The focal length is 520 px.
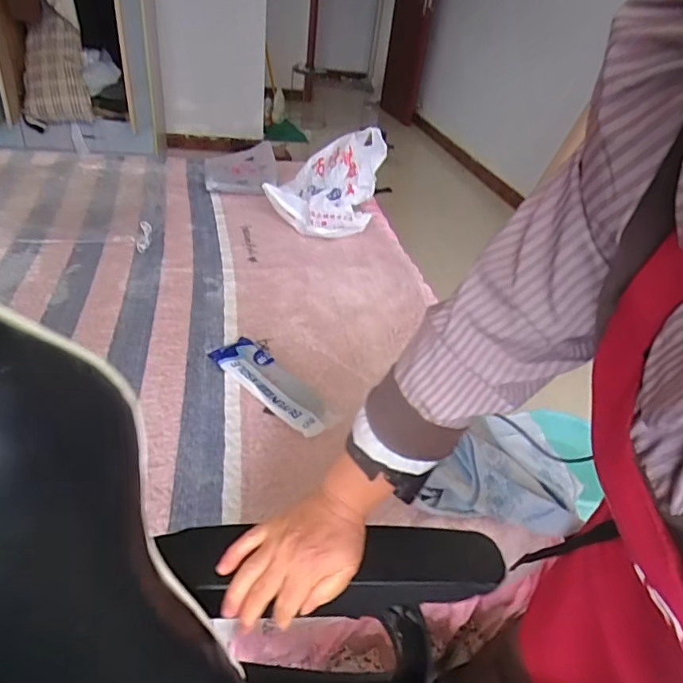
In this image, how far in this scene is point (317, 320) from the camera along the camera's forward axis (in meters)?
1.270

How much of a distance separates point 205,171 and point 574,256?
198.5 centimetres

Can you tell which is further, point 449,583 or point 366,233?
point 366,233

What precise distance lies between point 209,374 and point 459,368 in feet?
2.428

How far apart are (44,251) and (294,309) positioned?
0.709 metres

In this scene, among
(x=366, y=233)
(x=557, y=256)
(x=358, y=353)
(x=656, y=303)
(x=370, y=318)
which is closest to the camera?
(x=656, y=303)

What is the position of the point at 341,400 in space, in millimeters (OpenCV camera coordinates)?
(1, 118, 1025)

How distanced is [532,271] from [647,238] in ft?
0.309

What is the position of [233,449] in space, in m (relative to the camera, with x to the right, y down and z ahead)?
(-0.186, 0.186, 0.890)

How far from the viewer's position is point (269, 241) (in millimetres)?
1644

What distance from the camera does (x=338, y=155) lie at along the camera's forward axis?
1.755 metres

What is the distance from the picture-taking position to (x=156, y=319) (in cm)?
119.1

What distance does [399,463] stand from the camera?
1.496 ft

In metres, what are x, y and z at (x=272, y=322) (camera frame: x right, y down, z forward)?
(-0.167, -0.045, 1.240)

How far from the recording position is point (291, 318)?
4.142 ft

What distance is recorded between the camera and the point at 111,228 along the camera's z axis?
1510 mm

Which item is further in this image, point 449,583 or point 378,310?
point 378,310

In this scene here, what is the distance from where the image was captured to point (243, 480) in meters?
0.826

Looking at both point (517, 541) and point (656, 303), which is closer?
point (656, 303)

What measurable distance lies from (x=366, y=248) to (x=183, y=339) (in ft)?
2.643

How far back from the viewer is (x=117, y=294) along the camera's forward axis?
1258 millimetres

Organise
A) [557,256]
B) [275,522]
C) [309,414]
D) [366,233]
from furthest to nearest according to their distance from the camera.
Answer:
[366,233]
[309,414]
[275,522]
[557,256]

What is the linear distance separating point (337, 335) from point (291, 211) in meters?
0.653
